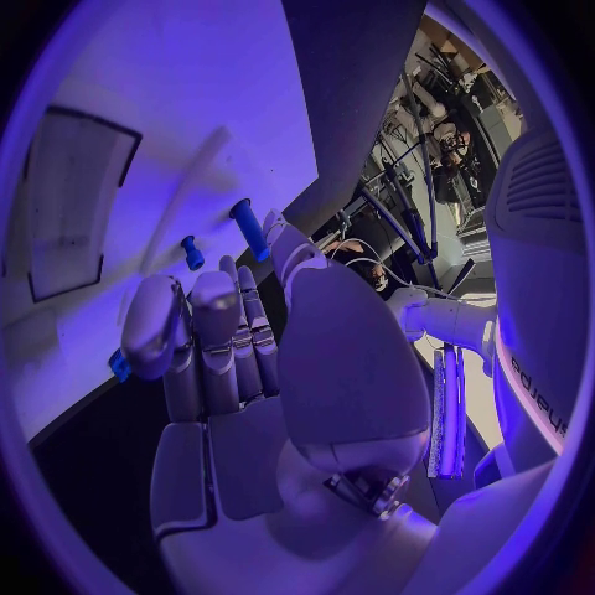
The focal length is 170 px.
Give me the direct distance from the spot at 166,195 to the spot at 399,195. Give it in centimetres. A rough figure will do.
71 centimetres

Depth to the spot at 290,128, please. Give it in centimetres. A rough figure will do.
10 centimetres

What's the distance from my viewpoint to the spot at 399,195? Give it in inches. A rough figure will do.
20 inches

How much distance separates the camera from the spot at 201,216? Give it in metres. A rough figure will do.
0.11 metres

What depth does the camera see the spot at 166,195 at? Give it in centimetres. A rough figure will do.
7 centimetres

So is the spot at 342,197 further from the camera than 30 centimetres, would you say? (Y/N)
Y

